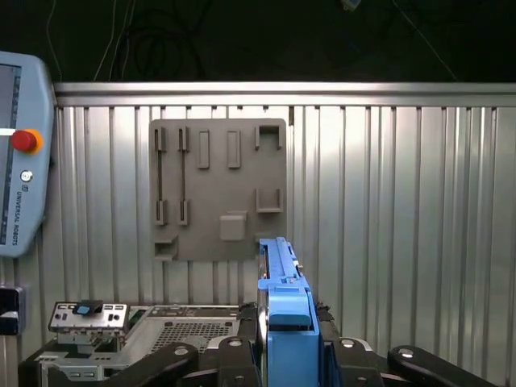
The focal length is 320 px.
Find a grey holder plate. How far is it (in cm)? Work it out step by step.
Location: (218, 189)
Edges: (218, 118), (218, 260)
Span in the image = 260 − 118 = 142 px
True span ≈ 21.8 cm
Distance from the camera = focal length × true span / span in the image = 320 × 21.8 / 142 = 49.1 cm
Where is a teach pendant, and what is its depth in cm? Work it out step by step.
Location: (20, 153)
Edges: (27, 55), (27, 251)
Span in the image = 251 − 55 = 196 px
True span ≈ 28.3 cm
Distance from the camera = focal length × true span / span in the image = 320 × 28.3 / 196 = 46.2 cm
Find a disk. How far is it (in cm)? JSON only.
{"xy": [281, 294], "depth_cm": 14.0}
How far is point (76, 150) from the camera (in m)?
0.491
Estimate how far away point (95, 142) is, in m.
0.491
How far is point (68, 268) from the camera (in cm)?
50.3
